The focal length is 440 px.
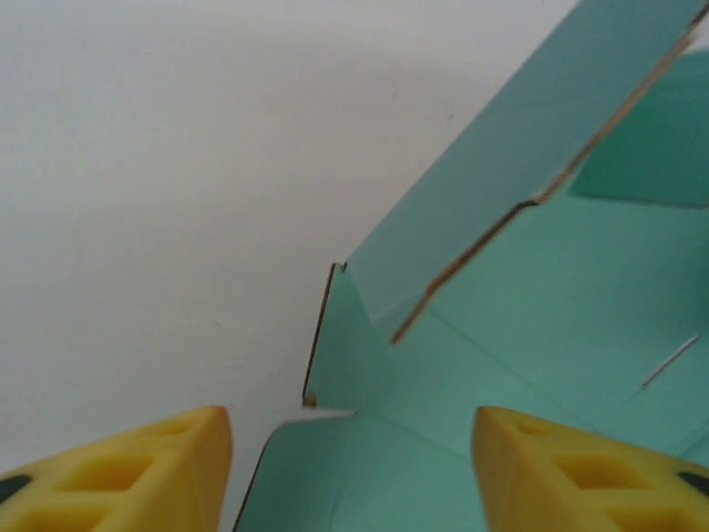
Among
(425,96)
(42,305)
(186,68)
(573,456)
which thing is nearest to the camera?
(573,456)

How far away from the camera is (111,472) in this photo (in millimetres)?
71

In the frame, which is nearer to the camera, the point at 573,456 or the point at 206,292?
the point at 573,456

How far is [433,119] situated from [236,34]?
127 mm

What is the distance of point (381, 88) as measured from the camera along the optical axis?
26.7cm

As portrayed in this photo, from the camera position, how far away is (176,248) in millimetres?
199

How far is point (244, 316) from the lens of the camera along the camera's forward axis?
0.198 m

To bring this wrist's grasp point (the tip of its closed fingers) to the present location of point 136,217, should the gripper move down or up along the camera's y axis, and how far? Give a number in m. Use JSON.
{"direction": "up", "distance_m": 0.057}

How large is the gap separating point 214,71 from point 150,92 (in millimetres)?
37

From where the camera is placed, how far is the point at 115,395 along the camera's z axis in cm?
17.3

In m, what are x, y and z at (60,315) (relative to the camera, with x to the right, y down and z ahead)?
(-0.119, 0.020, 0.177)

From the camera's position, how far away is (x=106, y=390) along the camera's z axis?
6.79 inches

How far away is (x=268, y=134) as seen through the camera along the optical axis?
0.233 metres

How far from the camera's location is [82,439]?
0.165 m

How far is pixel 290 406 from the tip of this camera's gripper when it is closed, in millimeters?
105

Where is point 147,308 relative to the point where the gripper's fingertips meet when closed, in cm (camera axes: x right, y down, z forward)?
(-9.0, -1.6, 9.4)

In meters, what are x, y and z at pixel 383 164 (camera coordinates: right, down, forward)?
(0.019, -0.058, 0.248)

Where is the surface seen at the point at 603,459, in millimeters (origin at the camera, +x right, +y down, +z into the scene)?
(41, 32, 71)

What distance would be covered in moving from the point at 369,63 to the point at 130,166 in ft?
0.511

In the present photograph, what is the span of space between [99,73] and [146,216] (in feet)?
0.271

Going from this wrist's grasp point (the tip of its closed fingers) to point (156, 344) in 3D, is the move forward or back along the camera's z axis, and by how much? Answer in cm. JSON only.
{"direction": "forward", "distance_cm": 9.0}

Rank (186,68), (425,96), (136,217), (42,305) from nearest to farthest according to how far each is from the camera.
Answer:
(42,305) < (136,217) < (186,68) < (425,96)

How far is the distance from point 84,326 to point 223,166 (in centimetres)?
9.7

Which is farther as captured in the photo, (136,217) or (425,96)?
(425,96)

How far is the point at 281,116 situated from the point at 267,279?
95 millimetres

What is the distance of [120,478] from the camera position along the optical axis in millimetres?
72

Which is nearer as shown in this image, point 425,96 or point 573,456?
point 573,456
